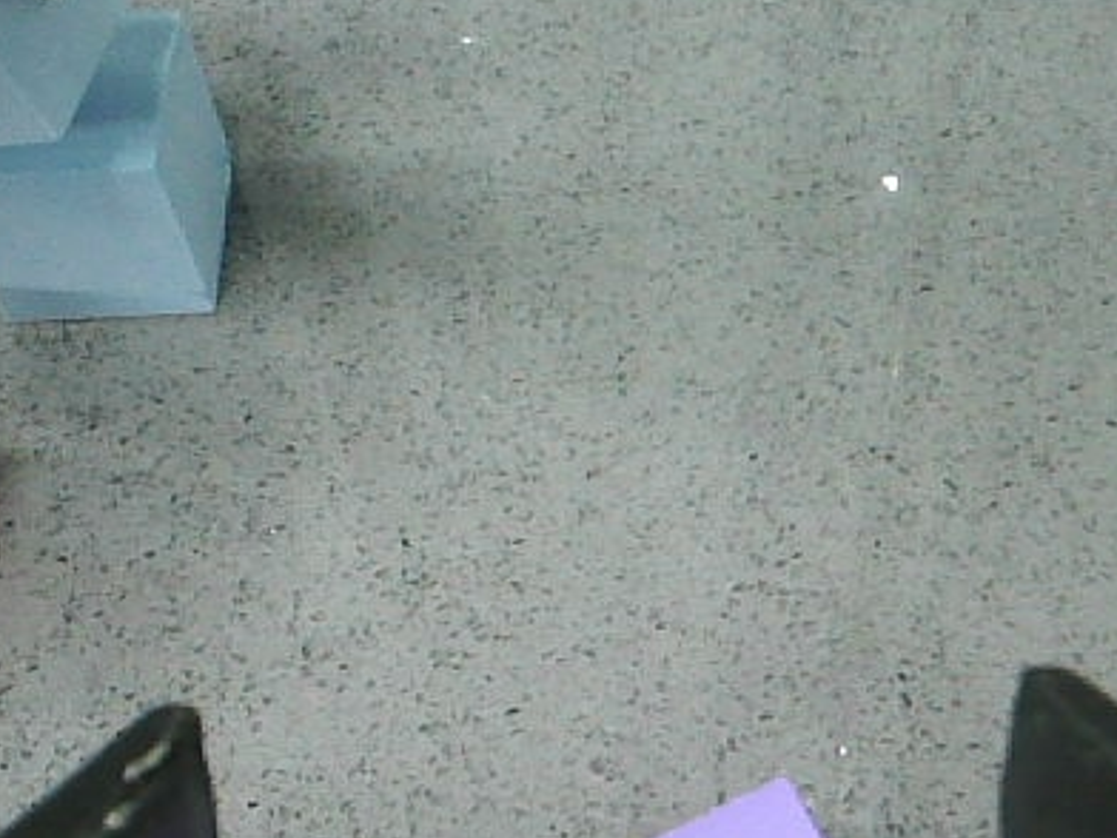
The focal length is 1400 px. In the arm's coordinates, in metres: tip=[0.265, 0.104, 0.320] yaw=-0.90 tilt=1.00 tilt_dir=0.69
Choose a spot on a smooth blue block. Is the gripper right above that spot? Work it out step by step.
Smooth blue block: at (101, 220)
Where the gripper would land: below the picture
Gap right in the picture ≈ -0.140 m
Gap up in the picture ≈ 0.219 m
Picture right, in the arm's axes = (cos(yaw), sin(yaw)) = (cos(-0.90), sin(-0.90)) = (0.622, -0.783)
Picture up, in the arm's axes = (-sin(yaw), cos(yaw)) = (0.783, 0.622)
Move = gap right × picture right + gap up × picture up = -0.140 × (0.622, -0.783) + 0.219 × (0.783, 0.622) = (0.084, 0.246) m
New position = tip + move = (0.265, 0.104) + (0.084, 0.246) = (0.349, 0.350) m
Distance to move = √(0.084² + 0.246²) = 0.260 m
Lined up (within 0.02 m)? 0.260 ≥ 0.02, so no
